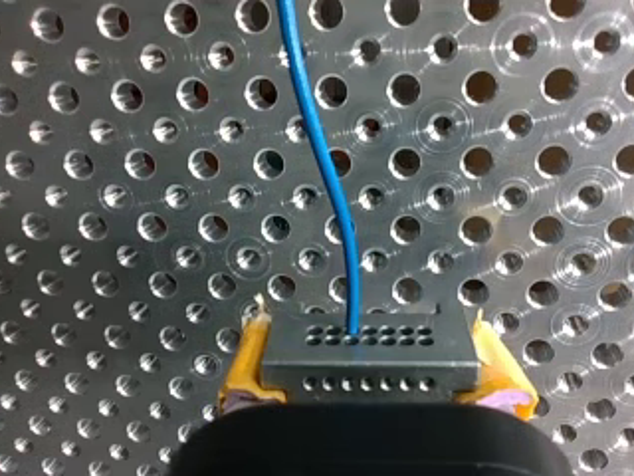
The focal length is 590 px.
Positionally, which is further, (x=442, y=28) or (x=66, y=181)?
(x=66, y=181)

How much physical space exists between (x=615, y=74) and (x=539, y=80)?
1.9 cm

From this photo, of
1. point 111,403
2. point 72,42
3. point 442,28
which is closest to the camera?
point 442,28

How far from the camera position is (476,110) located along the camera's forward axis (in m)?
0.159

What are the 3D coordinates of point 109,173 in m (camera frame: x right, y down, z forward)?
(-0.063, -0.020, 0.189)

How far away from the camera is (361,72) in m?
0.162

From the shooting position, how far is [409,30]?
0.156 meters

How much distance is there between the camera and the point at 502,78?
0.510 feet

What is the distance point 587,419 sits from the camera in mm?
186

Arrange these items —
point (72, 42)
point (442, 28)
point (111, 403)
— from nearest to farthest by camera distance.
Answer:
point (442, 28) → point (72, 42) → point (111, 403)

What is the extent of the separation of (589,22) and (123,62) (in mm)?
126

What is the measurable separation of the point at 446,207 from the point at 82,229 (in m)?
0.116

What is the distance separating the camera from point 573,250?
16.7 centimetres

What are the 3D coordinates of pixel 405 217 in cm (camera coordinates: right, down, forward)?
(2.6, -0.6, 17.7)

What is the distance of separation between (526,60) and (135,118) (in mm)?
111

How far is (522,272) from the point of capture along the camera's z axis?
17.3cm

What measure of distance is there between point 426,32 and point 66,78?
0.105 meters

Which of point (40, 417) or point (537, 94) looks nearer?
point (537, 94)

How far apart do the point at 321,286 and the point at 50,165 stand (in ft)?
0.301

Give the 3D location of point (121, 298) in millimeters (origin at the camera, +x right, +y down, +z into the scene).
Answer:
(-65, 20, 206)

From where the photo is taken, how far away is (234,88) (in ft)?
0.562

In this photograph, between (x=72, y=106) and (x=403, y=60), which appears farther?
(x=72, y=106)

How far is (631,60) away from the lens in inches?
5.80
